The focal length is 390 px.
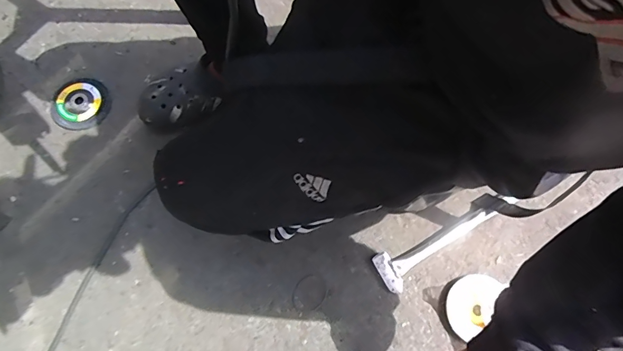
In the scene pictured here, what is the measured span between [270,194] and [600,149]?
0.292 meters

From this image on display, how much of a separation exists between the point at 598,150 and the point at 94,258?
0.639 metres

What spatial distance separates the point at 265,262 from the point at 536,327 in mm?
374

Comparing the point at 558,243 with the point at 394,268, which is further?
the point at 394,268

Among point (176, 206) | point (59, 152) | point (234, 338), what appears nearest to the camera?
point (176, 206)

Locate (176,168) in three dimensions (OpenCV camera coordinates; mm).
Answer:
(-151, -7, 439)

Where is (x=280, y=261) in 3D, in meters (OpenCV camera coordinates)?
(-0.048, 0.134, 0.609)

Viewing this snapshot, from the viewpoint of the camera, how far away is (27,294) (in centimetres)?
56.8

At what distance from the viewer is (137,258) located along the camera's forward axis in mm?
592

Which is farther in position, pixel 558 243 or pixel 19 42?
pixel 19 42

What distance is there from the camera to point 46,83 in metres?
0.678

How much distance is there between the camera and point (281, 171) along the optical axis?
40.8cm

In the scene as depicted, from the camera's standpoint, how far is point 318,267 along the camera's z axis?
60.8 cm

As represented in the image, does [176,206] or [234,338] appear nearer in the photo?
[176,206]

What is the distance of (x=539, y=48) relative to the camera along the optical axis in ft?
1.086

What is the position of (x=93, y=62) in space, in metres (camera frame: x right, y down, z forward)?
(-0.389, -0.201, 0.698)

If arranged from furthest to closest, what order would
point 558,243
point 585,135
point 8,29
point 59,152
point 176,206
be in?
point 8,29, point 59,152, point 176,206, point 558,243, point 585,135

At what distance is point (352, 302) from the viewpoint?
58.8 centimetres

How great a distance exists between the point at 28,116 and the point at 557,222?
2.921ft

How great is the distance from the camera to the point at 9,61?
68.8 cm

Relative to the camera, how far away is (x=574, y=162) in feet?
1.035

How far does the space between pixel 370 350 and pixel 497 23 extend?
453 millimetres

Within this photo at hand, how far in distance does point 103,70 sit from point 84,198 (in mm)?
234
